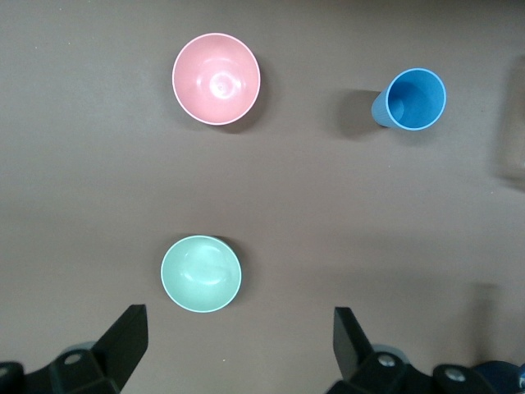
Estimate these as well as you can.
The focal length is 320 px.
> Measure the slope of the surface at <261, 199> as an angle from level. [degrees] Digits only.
0
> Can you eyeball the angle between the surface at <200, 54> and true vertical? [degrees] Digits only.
39
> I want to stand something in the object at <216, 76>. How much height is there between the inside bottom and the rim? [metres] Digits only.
0.039
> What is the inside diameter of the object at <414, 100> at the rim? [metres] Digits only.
0.076
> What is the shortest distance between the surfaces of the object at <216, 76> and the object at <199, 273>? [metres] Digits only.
0.192
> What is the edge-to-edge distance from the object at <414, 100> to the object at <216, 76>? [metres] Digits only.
0.177
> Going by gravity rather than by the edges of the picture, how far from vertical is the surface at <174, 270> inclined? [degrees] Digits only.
43
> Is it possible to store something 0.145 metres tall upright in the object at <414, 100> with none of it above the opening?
no
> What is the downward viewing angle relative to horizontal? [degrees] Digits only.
82
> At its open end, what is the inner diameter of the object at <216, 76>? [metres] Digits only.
0.125
